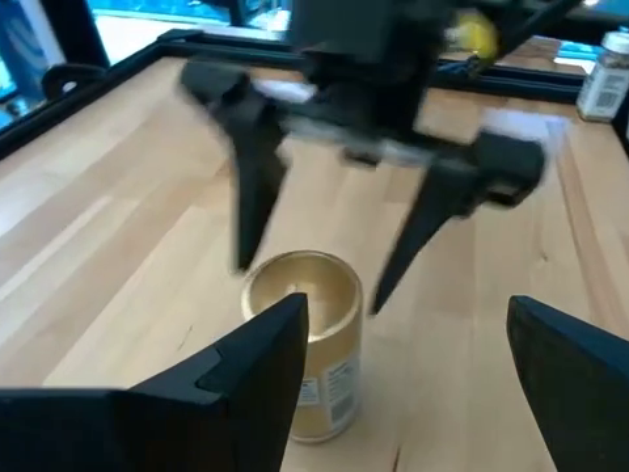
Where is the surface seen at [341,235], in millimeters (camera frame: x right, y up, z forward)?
(26, 1, 402)

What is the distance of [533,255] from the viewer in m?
0.372

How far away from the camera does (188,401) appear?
0.186 feet

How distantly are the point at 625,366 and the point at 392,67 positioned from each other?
138 millimetres

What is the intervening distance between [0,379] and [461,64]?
669 millimetres

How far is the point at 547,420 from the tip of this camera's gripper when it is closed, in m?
0.041

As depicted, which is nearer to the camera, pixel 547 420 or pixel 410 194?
pixel 547 420

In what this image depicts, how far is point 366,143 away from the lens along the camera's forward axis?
21.4 cm

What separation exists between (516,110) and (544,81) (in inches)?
3.61

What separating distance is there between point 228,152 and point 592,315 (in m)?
0.413

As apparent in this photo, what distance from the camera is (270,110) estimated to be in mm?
222

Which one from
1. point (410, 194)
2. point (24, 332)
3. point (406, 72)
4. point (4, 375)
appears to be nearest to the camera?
point (406, 72)

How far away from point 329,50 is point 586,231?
356 mm

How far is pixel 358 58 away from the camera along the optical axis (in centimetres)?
16.3

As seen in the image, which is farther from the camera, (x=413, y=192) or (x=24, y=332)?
(x=413, y=192)

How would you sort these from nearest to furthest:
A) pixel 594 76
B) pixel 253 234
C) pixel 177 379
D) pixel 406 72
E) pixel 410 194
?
1. pixel 177 379
2. pixel 406 72
3. pixel 253 234
4. pixel 410 194
5. pixel 594 76

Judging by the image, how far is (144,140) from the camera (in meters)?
0.541

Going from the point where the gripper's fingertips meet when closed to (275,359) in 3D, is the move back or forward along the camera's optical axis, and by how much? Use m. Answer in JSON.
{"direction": "back", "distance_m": 0.028}

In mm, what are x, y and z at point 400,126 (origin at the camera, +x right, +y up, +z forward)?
(43, 54, 208)

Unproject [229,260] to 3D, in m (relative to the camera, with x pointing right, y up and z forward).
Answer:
(-0.073, -0.021, 0.384)

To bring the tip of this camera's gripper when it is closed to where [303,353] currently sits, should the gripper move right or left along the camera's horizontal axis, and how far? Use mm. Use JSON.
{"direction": "left", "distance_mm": 24}

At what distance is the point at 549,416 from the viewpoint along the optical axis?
8.1 cm

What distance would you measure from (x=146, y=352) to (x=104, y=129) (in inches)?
14.14

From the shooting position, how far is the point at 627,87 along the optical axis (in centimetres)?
51.7

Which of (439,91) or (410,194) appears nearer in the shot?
(410,194)

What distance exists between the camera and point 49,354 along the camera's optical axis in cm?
32.1

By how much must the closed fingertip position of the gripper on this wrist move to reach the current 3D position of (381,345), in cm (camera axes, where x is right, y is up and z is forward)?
(2.9, -6.1, 20.4)
